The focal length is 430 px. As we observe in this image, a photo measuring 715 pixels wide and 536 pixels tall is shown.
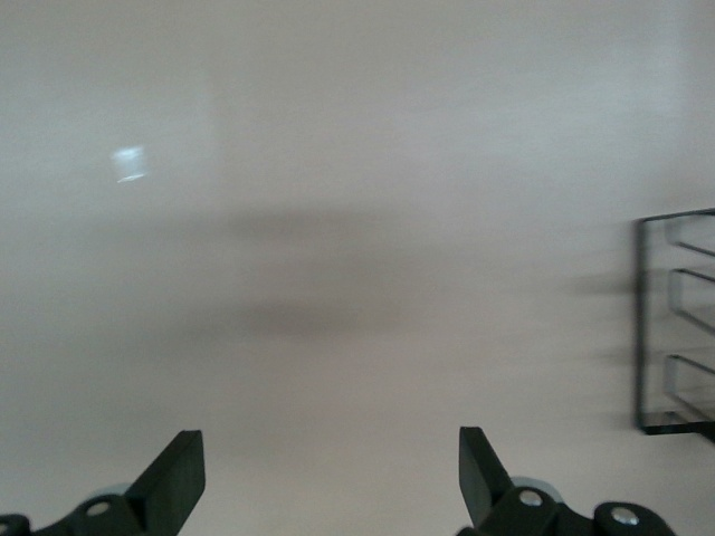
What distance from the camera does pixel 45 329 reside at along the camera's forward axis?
0.472 m

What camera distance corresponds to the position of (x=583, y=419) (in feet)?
1.491

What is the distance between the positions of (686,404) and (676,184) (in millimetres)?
227

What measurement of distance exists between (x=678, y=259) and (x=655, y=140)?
11.6 centimetres

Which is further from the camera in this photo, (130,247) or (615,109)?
(130,247)

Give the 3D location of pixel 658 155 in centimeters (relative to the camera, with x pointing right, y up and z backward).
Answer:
(27.1, 10.7, -39.0)

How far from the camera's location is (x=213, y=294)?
44.9 centimetres

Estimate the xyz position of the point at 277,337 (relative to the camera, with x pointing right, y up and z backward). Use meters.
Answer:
(-0.088, -0.068, -0.456)

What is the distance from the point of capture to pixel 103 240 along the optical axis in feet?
1.455

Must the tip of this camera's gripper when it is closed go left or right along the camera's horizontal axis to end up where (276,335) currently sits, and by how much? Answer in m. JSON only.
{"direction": "left", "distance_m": 0.078}

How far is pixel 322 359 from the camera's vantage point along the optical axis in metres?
0.458

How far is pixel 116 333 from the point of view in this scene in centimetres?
46.7

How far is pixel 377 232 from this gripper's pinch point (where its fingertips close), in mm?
280

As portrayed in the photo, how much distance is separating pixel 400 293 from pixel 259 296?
0.144 m

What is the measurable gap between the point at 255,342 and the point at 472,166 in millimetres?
282

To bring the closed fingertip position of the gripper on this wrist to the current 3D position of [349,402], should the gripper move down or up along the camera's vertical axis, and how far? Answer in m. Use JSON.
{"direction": "down", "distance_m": 0.078}

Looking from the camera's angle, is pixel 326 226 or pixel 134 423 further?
pixel 134 423

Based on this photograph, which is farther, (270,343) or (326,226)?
(270,343)

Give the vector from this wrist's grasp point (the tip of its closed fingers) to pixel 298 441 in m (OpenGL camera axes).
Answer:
(-0.059, -0.127, -0.319)

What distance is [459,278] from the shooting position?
429 millimetres

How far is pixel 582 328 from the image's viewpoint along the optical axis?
1.418 ft

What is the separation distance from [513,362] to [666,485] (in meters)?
0.223

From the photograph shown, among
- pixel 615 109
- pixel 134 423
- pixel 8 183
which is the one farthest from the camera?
pixel 134 423

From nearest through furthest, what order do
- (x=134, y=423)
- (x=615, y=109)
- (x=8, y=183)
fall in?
1. (x=615, y=109)
2. (x=8, y=183)
3. (x=134, y=423)

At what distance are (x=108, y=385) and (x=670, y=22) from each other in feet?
2.147

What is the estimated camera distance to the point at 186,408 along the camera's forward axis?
48.3cm

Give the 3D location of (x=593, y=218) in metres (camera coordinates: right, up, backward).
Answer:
(0.220, 0.052, -0.407)
